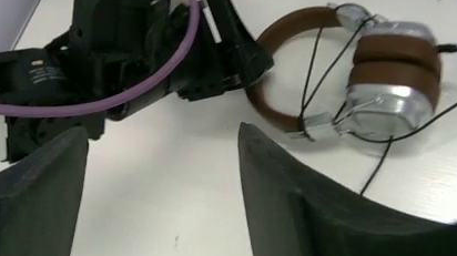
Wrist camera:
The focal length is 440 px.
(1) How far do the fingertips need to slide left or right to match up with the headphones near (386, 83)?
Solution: Just about 18.1 cm to the right.
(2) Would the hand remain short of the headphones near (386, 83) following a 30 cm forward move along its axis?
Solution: No.
